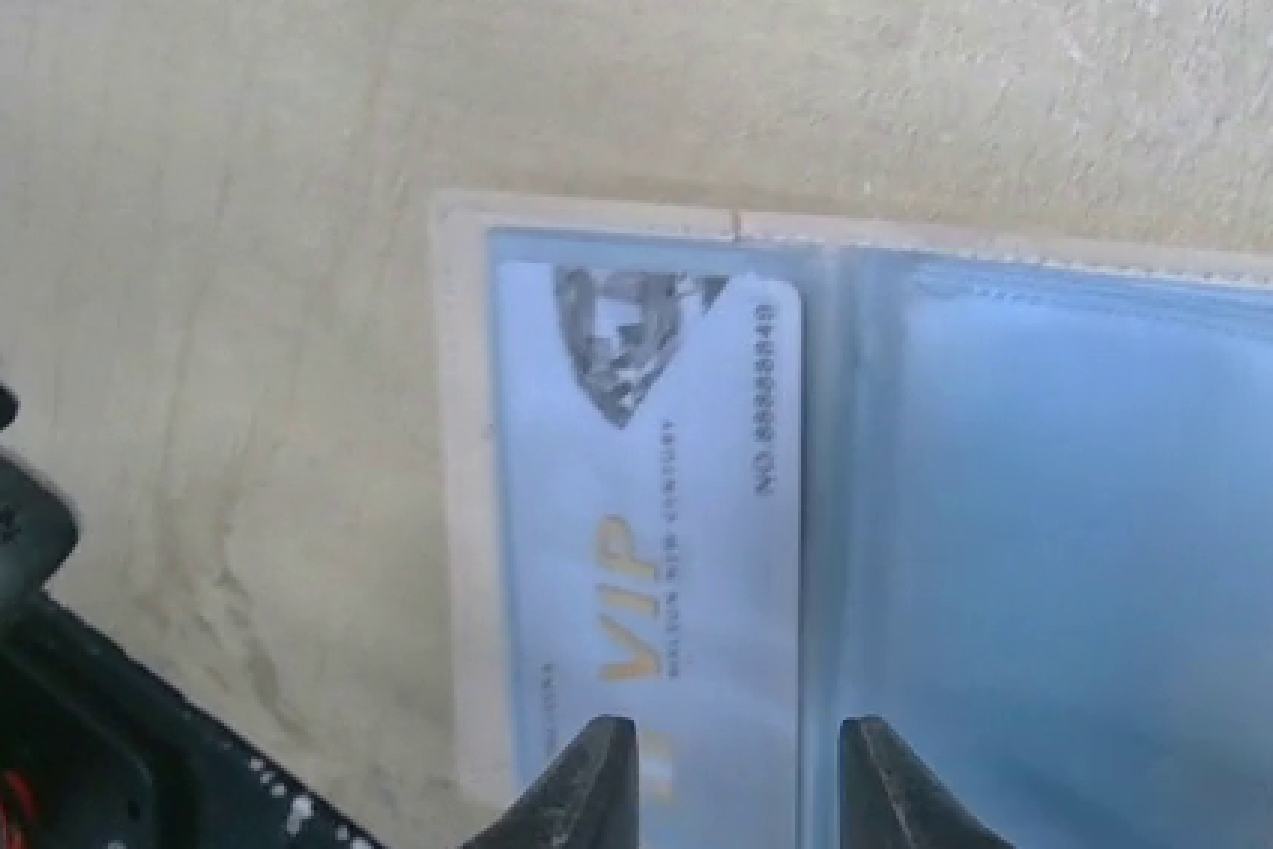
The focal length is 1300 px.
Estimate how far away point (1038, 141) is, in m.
0.147
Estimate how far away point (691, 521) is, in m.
0.188
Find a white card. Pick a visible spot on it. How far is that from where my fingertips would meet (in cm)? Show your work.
Where the fingertips would meet: pixel (736, 743), depth ~ 15.0 cm
White card: pixel (649, 363), depth ~ 18.3 cm
Forward = object depth - fingertip depth = 18.3 - 15.0 = 3.3 cm
Right of the fingertips ~ -1.3 cm
Down from the fingertips ~ -5.0 cm
Total distance = sqrt(forward**2 + right**2 + down**2) = sqrt(3.3**2 + (-1.3)**2 + (-5.0)**2) = 6.1 cm
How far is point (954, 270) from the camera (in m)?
0.156
